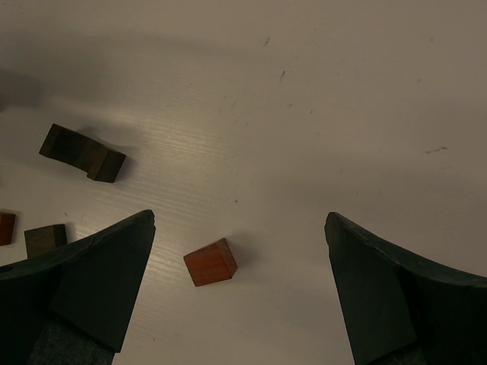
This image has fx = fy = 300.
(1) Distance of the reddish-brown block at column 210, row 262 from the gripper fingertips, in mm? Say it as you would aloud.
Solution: one hundred three millimetres
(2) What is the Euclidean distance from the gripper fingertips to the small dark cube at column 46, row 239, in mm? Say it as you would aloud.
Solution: two hundred fifteen millimetres
